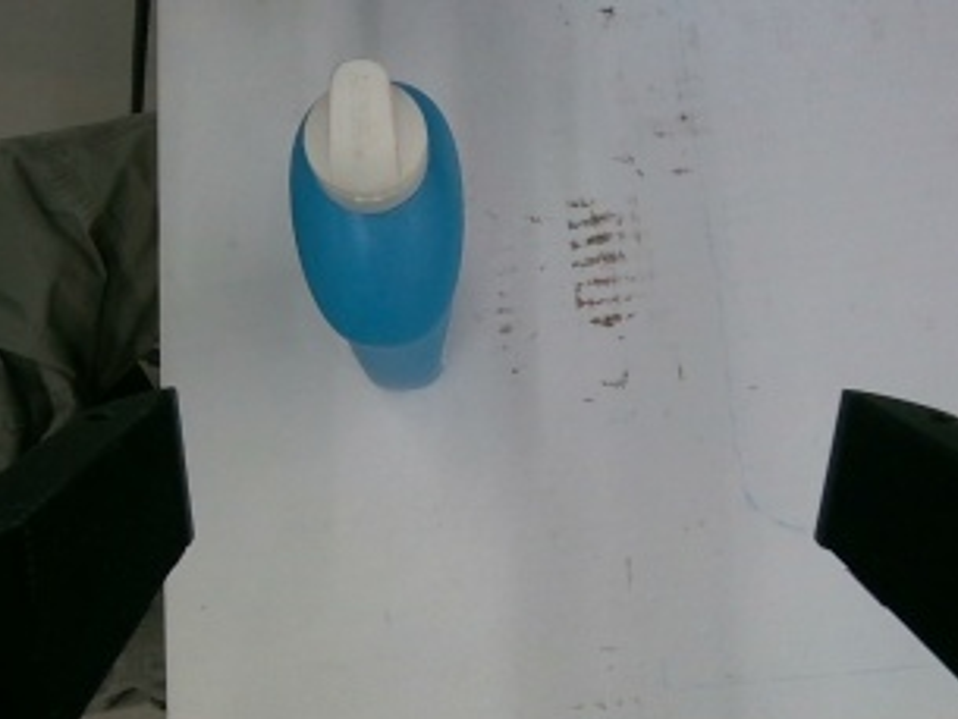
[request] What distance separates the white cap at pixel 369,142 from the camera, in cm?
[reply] I'd estimate 17.2 centimeters.
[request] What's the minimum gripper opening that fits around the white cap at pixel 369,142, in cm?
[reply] Roughly 3.1 centimeters.
